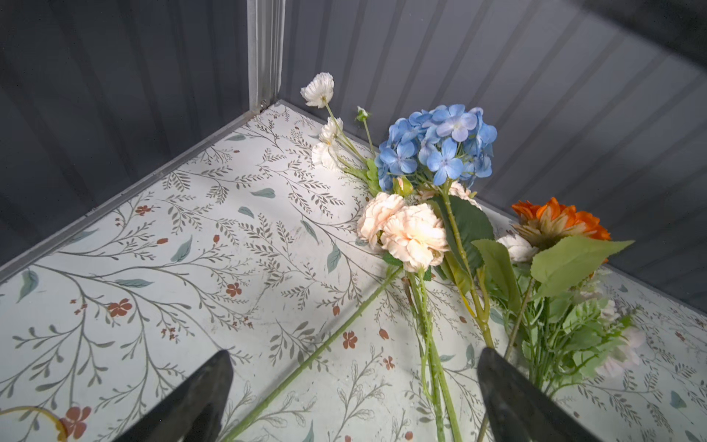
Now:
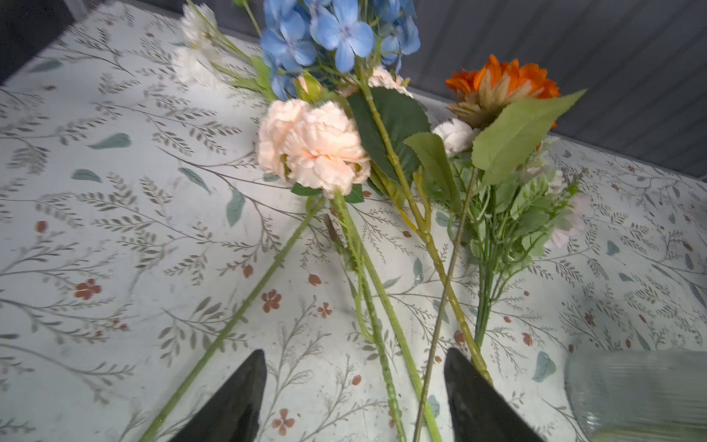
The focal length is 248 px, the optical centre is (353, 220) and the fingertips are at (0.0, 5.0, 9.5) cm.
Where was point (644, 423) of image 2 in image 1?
out of view
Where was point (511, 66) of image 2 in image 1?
[569, 209]
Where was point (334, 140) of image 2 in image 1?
[426, 231]
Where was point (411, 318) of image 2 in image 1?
[461, 397]
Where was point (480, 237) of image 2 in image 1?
[532, 341]
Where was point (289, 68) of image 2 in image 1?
[393, 172]
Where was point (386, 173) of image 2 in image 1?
[459, 263]
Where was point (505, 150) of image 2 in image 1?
[560, 271]
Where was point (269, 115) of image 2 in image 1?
[376, 201]
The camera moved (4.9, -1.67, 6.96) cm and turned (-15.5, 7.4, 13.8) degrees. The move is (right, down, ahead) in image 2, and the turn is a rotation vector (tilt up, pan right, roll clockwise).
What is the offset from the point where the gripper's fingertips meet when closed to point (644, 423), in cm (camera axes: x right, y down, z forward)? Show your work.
Match in image 1: out of view, so can't triangulate
Estimated depth ≈ 18.9 cm
Right of the camera ≈ 22.3 cm
Down from the camera ≈ 14.5 cm
Offset = (right, down, depth) − fingertips = (22.3, 14.5, 18.9) − (0.0, 5.0, 9.5) = (22.3, 9.5, 9.4) cm
Between the fingers? no
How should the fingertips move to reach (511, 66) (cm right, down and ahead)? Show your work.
Match in image 1: (569, 209)
Lens distortion: small, but non-square pixels can throw off triangulation
Estimated depth ≈ 20.3 cm
Right of the camera ≈ 13.0 cm
Down from the camera ≈ -11.9 cm
Offset = (right, down, depth) − fingertips = (13.0, -11.9, 20.3) − (0.0, 5.0, 9.5) = (13.0, -16.9, 10.8) cm
Between the fingers? no
